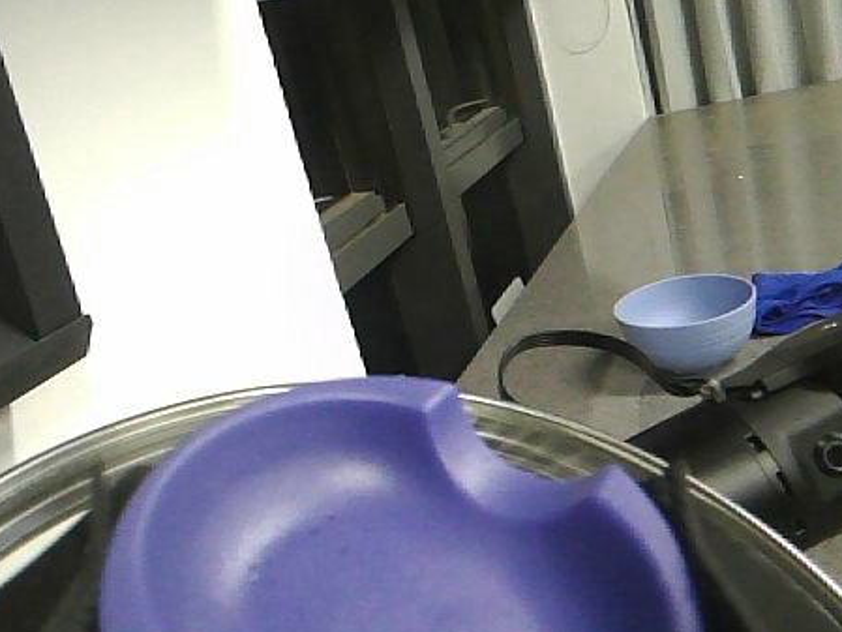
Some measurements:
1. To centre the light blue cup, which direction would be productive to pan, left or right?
Right
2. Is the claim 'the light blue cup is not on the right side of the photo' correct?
No
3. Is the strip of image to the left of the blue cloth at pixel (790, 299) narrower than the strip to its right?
No
